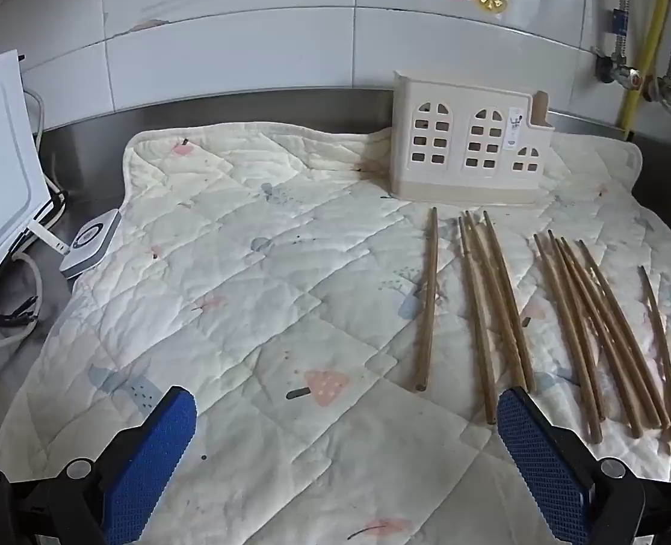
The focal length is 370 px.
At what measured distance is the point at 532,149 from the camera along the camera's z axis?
14.75 inches

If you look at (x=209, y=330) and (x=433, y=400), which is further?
(x=209, y=330)

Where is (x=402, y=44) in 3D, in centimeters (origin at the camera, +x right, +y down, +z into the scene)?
(8.1, -28.8, 40.0)

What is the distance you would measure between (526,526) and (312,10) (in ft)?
1.705

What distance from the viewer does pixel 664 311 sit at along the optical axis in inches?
10.27

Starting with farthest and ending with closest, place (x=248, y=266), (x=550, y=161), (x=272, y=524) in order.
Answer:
(x=550, y=161)
(x=248, y=266)
(x=272, y=524)

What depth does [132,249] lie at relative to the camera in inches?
13.15

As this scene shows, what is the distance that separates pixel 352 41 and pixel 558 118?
0.307 meters

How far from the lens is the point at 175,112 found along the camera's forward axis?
414mm

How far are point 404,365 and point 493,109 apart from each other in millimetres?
289

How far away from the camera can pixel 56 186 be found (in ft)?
1.448

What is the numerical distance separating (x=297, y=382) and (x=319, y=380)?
0.044ft

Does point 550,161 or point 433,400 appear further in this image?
point 550,161

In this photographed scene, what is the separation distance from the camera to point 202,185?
1.442ft

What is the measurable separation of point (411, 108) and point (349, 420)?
308 mm

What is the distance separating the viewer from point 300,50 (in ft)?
1.314

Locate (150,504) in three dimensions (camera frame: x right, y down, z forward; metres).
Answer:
(-0.046, 0.056, 0.069)

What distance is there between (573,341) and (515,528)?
0.497ft

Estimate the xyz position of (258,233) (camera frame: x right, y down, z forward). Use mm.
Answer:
(-75, -38, 355)

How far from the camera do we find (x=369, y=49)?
0.404m

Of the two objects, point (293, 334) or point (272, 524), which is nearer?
point (272, 524)

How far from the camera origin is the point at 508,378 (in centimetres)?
21.9

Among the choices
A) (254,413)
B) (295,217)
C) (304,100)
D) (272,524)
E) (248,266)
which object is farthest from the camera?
(304,100)
